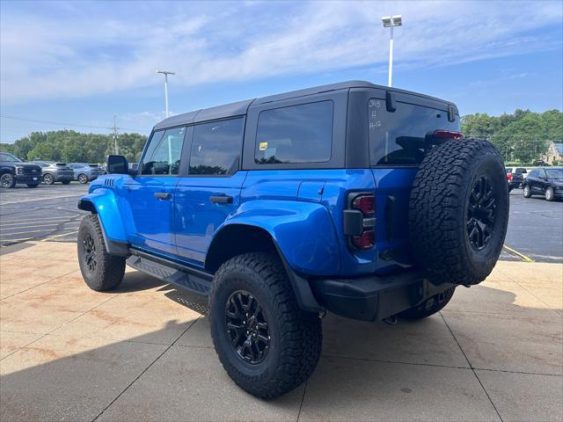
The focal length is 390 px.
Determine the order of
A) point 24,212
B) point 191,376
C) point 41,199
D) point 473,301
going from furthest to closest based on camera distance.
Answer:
point 41,199 > point 24,212 > point 473,301 > point 191,376

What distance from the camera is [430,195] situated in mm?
2277

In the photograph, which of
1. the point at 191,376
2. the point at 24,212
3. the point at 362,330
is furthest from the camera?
the point at 24,212

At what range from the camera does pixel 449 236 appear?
7.25ft

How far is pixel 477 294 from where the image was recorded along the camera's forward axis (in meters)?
4.74

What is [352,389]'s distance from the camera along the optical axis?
272 centimetres

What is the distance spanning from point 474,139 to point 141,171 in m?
3.27

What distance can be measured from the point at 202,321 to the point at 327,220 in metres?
2.24

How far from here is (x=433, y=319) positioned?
4.01m

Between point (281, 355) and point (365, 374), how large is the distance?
922 millimetres

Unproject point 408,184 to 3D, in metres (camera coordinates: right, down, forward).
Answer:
(0.82, -0.17, 2.49)

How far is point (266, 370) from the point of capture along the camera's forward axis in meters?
2.47

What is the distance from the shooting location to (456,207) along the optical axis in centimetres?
220

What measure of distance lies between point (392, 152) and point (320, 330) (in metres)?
1.26

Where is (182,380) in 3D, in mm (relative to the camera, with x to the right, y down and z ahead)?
(-722, 1236, 2816)

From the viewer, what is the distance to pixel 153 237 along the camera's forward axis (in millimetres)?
3914

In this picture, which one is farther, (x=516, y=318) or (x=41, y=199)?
(x=41, y=199)

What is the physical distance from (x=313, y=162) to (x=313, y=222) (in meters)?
0.46

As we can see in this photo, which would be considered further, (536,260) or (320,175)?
(536,260)

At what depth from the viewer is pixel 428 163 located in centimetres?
240

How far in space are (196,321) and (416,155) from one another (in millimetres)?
2628

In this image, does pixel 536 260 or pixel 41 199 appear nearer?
pixel 536 260

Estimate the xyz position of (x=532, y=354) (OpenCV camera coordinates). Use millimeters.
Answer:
(2102, 1204, 3230)
